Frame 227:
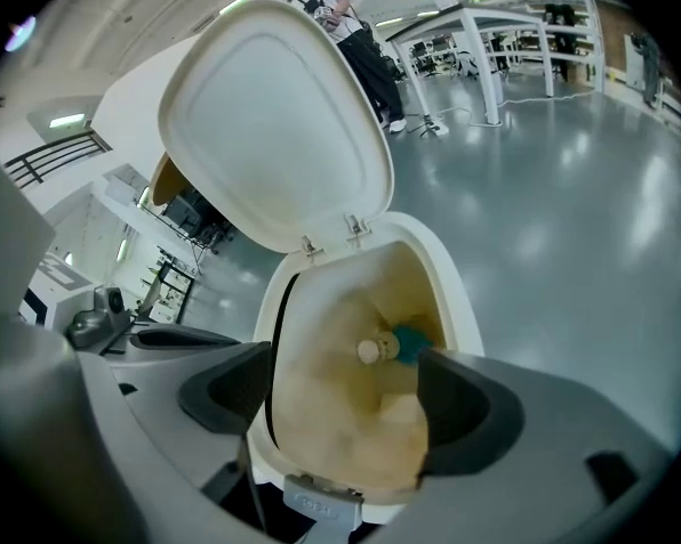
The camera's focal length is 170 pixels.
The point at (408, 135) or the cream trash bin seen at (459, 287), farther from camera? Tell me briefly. That would be the point at (408, 135).
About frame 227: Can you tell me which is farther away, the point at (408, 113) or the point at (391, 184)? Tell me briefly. The point at (408, 113), I'd say.
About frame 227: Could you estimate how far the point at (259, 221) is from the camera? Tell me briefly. About 18.5 cm from the camera.
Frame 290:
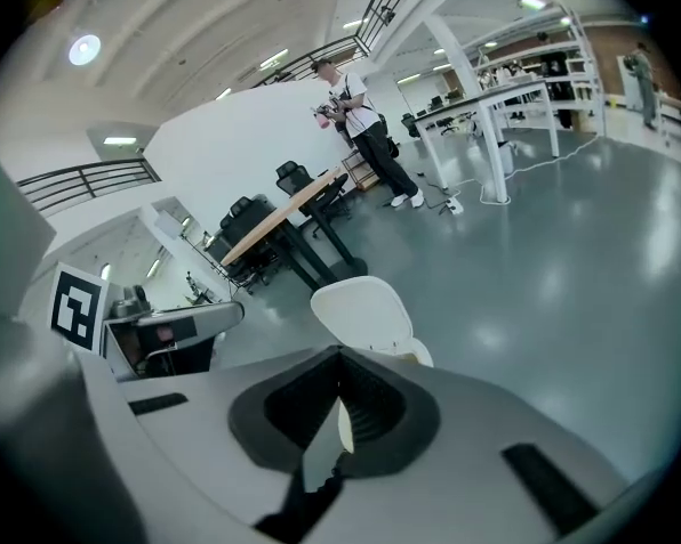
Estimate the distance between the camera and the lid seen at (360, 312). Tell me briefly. I'd say 34.5 cm.
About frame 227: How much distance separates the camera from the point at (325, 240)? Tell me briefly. Somewhere near 19.7 cm.
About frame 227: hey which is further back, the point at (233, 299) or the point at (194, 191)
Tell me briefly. The point at (194, 191), it's more distant.
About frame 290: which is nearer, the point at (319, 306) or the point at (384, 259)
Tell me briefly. It's the point at (319, 306).
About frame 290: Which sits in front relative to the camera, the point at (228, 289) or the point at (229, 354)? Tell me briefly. It looks like the point at (229, 354) is nearer.
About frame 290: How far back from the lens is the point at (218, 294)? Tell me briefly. 275.2 cm.
